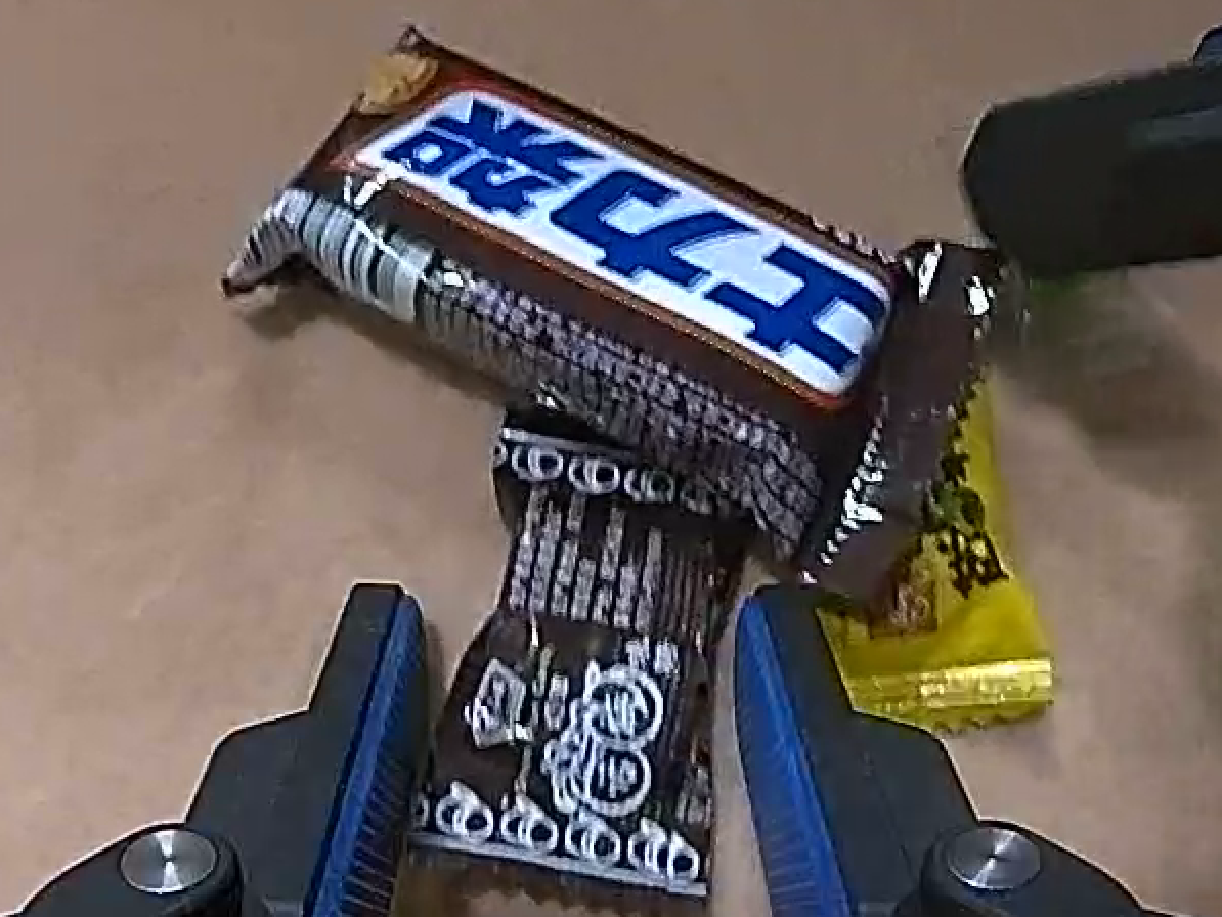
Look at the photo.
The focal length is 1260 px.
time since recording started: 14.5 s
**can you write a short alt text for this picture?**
a gripper with blue-lined jaws reaches toward a small pile of wrapped snacks on a plain tan surface.

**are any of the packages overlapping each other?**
yes, they are

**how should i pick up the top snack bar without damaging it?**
grip it gently around the middle, don't squeeze hard

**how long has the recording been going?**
it's been going for 14.5 seconds.

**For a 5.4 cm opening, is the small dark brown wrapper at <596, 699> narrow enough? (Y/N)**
Y

